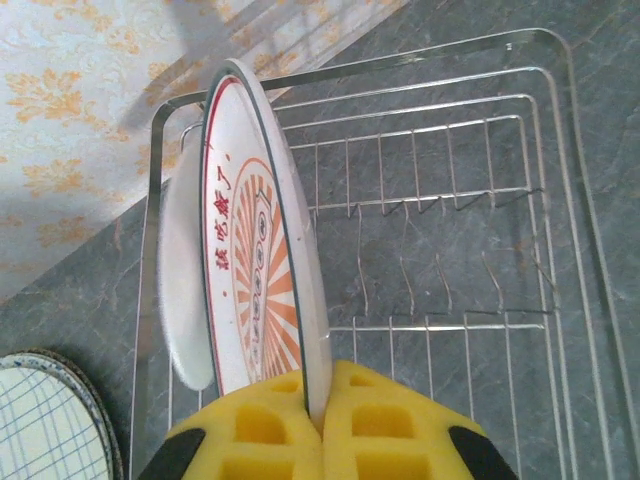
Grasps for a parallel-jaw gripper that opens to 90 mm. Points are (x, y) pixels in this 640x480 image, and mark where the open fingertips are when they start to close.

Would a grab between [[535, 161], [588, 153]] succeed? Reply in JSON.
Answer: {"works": true}

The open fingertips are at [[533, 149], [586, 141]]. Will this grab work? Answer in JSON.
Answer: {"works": true}

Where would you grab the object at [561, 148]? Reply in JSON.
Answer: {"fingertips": [[531, 147], [589, 142]]}

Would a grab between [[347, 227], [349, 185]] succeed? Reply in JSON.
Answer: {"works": false, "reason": "misses"}

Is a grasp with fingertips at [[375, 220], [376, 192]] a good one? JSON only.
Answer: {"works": true}

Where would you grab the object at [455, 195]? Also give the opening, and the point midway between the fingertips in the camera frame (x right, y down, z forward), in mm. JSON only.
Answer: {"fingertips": [[403, 214], [404, 190]], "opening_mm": 22, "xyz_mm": [73, -31, 358]}

